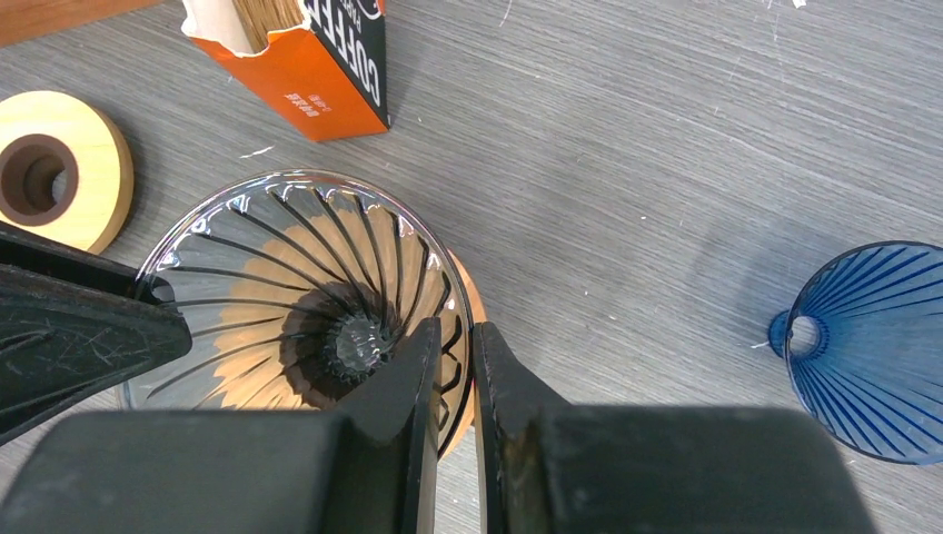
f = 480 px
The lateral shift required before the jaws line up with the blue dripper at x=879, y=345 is 21.4 centimetres right.
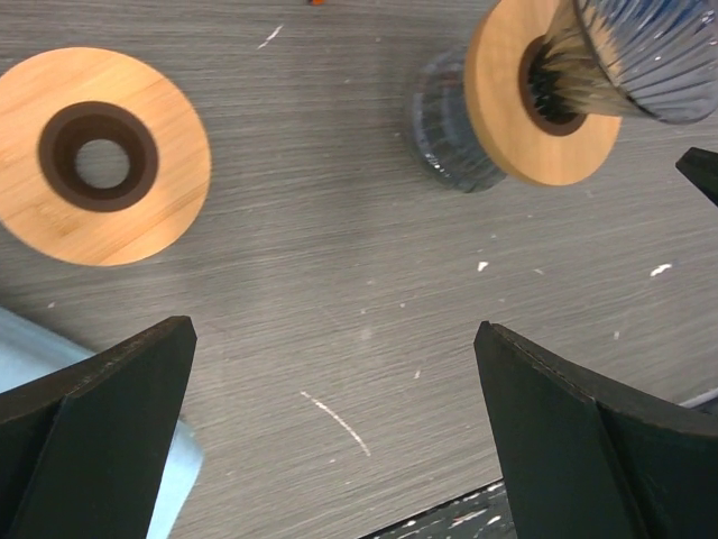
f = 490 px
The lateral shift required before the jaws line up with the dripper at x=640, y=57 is 16.8 centimetres right.
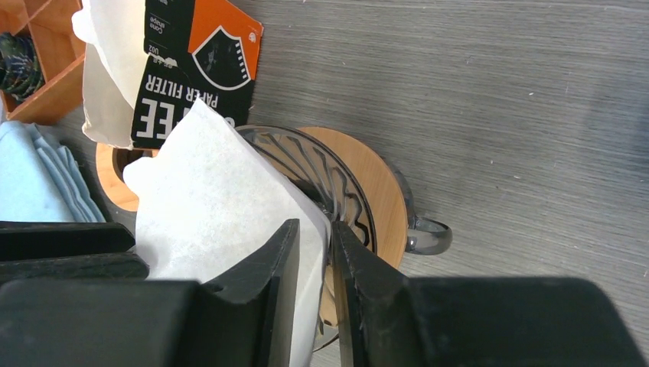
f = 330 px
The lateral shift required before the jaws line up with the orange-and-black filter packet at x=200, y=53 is 9.3 centimetres left.
